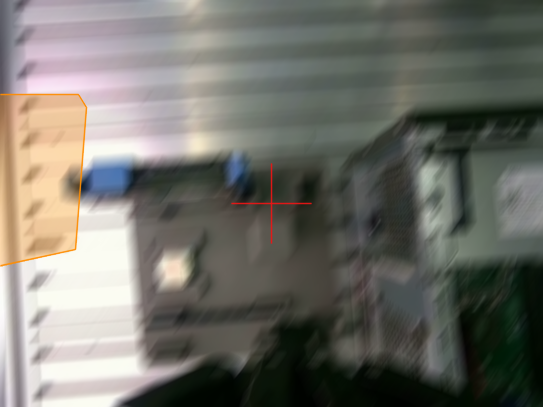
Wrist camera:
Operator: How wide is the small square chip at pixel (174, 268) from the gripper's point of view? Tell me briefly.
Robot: Probably around 1.4 in.
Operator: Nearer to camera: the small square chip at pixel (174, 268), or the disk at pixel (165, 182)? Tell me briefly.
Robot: The disk, it seems.
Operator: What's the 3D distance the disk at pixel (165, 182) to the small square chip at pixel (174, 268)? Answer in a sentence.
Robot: I get 6.1 in.
